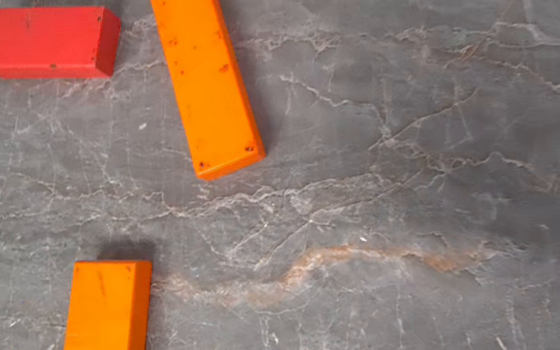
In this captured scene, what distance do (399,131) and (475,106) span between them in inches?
1.43

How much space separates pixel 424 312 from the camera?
199 millimetres

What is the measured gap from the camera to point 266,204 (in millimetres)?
222

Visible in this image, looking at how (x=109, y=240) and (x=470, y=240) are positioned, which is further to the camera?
(x=109, y=240)

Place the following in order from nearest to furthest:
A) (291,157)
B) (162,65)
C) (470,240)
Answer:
(470,240), (291,157), (162,65)

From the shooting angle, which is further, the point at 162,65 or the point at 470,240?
the point at 162,65

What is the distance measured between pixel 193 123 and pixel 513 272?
5.98 inches

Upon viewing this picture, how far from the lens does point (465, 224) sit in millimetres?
200

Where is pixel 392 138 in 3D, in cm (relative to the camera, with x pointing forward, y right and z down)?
(21.3, 5.3, -1.6)

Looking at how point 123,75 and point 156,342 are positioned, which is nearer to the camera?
point 156,342

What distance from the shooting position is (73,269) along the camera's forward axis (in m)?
0.24

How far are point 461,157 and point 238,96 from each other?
0.10 meters

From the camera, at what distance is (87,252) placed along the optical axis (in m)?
0.24

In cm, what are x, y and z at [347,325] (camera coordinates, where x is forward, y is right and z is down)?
(20.6, 3.0, 5.9)

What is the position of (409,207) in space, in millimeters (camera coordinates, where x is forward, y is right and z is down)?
(207, 59, 13)

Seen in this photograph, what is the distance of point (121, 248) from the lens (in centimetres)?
23.5

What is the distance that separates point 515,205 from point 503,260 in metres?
0.02

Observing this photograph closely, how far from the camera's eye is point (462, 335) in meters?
0.19

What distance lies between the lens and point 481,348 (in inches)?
7.55

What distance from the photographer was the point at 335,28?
228 mm

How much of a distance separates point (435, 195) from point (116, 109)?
0.16 metres

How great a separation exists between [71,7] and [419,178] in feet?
0.66

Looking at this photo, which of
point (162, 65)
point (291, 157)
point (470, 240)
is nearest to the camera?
point (470, 240)
